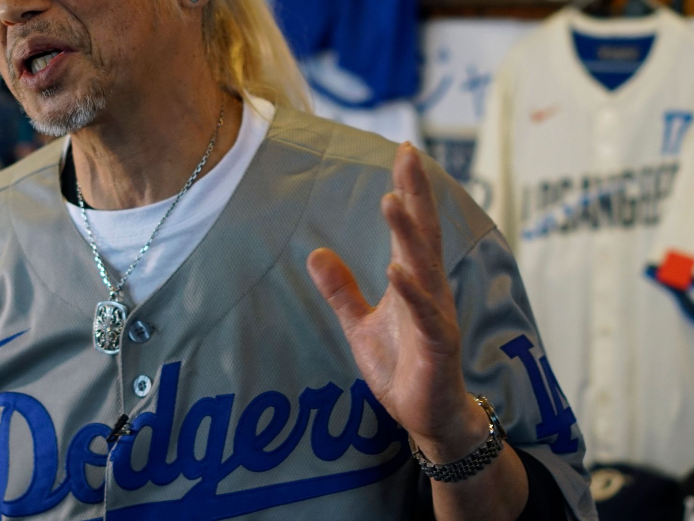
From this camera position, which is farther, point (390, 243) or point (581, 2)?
point (581, 2)

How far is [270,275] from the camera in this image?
1349 millimetres

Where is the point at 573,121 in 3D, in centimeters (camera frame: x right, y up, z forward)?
(47, 29, 287)

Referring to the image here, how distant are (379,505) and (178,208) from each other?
0.35 m

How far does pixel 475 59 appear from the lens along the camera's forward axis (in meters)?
3.15

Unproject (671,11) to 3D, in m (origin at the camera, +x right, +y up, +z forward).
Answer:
(0.64, 0.49, 2.75)

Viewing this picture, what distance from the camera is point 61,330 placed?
1.39m

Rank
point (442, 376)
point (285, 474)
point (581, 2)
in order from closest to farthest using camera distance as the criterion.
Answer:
point (442, 376) → point (285, 474) → point (581, 2)

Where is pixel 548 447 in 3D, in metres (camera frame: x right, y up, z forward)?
(0.19, -0.18, 1.33)

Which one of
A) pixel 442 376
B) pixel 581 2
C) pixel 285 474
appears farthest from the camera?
pixel 581 2

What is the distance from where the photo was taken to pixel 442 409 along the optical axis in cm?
112

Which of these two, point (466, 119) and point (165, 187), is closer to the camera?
point (165, 187)

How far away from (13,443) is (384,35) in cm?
199

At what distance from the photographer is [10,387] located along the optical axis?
143 centimetres

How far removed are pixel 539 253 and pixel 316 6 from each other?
2.85ft

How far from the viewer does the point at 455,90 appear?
10.5 ft

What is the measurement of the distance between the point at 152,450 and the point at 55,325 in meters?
0.17

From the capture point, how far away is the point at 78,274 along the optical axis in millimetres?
1413

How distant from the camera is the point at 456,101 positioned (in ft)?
10.5

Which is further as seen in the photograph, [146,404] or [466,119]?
[466,119]

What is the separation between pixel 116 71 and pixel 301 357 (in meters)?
0.33

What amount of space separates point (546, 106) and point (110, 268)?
1.69 metres

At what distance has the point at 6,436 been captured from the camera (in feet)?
4.64
